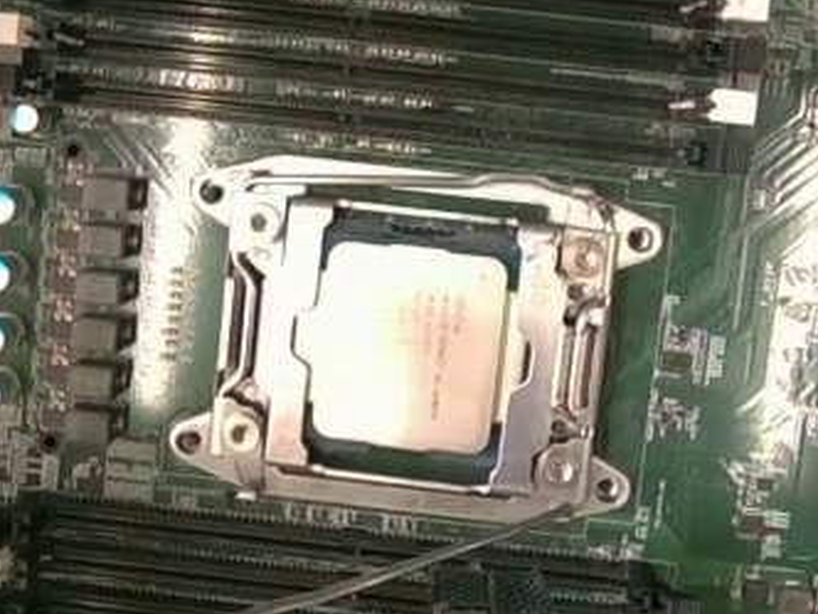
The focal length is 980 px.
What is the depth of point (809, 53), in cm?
21.3
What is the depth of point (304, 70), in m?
0.214
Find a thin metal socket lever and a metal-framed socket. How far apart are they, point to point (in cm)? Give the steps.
Thin metal socket lever: at (360, 583), depth ~ 21.9 cm
Metal-framed socket: at (247, 378), depth ~ 21.8 cm
Gap in the image plane ~ 5.3 cm
Depth gap = 21.9 - 21.8 = 0.1 cm
Total distance = sqrt(gap in the image plane**2 + depth gap**2) = sqrt(5.3**2 + 0.1**2) = 5.3 cm
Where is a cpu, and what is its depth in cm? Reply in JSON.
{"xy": [412, 339], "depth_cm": 21.1}
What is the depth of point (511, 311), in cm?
21.1
